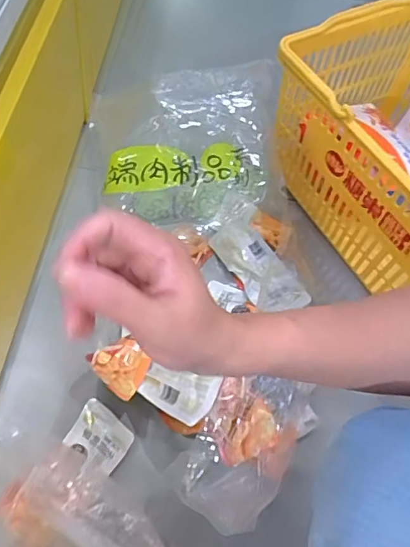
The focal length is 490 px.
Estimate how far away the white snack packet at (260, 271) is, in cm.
70.1
